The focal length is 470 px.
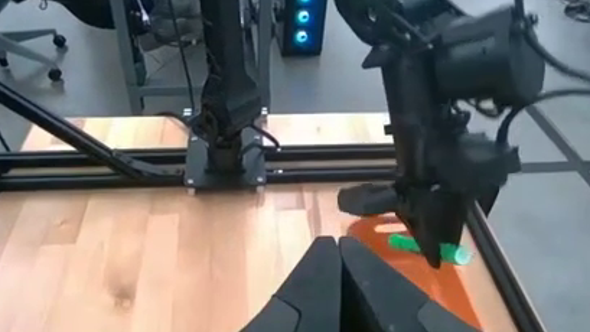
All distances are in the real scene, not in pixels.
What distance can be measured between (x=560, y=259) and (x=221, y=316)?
157.0cm

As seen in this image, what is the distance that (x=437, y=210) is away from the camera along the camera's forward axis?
0.453 m

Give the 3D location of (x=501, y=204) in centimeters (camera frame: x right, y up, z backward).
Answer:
(84.2, -15.7, -190.2)

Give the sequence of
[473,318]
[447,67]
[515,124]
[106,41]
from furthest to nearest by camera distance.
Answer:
[106,41], [515,124], [473,318], [447,67]

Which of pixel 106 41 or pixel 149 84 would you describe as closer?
pixel 149 84

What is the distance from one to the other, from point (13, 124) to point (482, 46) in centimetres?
74.4

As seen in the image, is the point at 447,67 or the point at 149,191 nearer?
the point at 447,67

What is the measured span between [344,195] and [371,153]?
305 millimetres

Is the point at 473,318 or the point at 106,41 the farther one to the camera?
the point at 106,41

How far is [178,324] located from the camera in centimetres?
54.8

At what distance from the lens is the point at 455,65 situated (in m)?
0.411

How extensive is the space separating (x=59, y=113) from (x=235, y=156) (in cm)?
173.5

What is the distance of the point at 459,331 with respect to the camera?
0.208 feet

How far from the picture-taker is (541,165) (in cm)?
212.0

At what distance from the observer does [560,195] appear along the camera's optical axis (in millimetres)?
1965

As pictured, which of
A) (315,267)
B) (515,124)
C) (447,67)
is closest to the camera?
(315,267)

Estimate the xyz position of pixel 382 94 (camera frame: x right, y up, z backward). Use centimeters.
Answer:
(46.1, 37.2, -247.5)

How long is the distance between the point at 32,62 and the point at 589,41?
11.340ft

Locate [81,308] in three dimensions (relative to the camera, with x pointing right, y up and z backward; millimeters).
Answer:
(-260, -173, -555)

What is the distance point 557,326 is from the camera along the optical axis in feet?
4.841

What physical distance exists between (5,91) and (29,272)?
9.22 inches

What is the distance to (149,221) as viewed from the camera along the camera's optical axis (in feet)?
2.183

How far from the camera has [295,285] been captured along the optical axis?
0.255 feet
